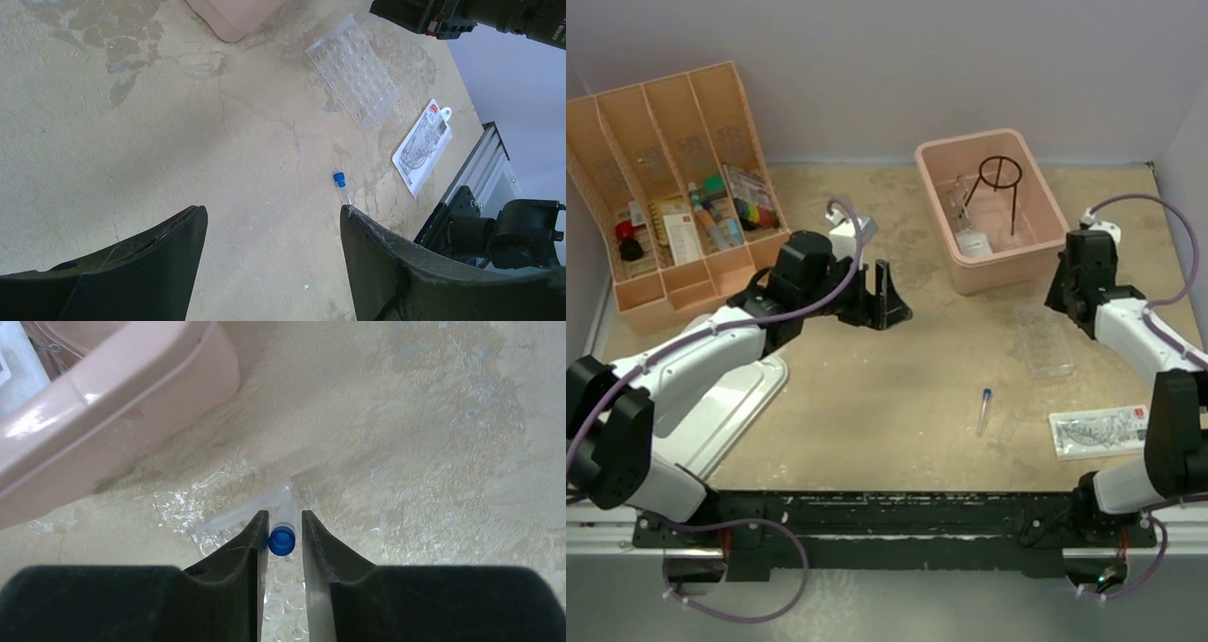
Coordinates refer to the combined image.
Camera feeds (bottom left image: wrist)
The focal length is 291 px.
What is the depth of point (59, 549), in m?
0.240
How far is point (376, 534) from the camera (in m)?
0.219
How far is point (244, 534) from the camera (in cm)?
10.9
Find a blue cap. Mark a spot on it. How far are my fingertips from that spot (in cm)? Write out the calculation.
Where the fingertips would meet: pixel (285, 516), depth ~ 15.0 cm
Blue cap: pixel (281, 540), depth ~ 13.7 cm
Forward = object depth - fingertip depth = 13.7 - 15.0 = -1.3 cm
Right of the fingertips ~ -0.1 cm
Down from the fingertips ~ 1.0 cm
Total distance = sqrt(forward**2 + right**2 + down**2) = sqrt((-1.3)**2 + (-0.1)**2 + 1.0**2) = 1.6 cm
